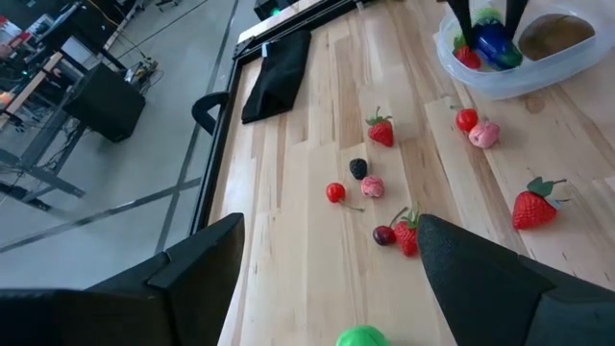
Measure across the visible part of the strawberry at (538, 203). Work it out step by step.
True span: about 4.3 cm
Endpoints: (537, 226), (540, 177)
Apparent span = sqrt((540 - 537)^2 + (226 - 177)^2) = 49 px
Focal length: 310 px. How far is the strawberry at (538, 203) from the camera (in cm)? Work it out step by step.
Depth = focal length * true span / apparent span = 310 * 4.3 / 49 = 27.2 cm
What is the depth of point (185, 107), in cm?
296.5
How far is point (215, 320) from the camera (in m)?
0.080
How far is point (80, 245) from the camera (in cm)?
248.6
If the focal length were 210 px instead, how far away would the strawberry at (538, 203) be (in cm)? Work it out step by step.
Depth = focal length * true span / apparent span = 210 * 4.3 / 49 = 18.4 cm
